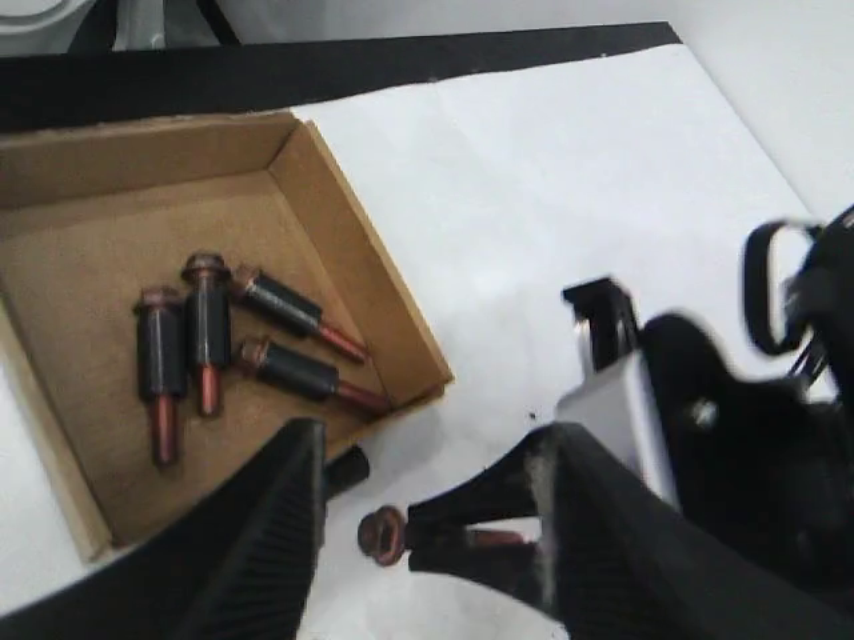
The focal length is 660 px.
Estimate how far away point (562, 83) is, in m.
0.540
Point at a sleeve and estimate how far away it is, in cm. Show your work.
Location: (348, 467)
Edge pixels: (334, 459), (352, 486)
Size in pixels = sqrt((352 - 334)^2 + (486 - 459)^2) = 32 px
Physical size: about 1.4 cm
Distance = focal length * physical size / size in pixels = 660 * 1.4 / 32 = 28.9 cm
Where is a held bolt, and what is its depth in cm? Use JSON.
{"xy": [380, 535], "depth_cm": 22.9}
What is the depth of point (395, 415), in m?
0.290
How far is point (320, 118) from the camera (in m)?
0.387
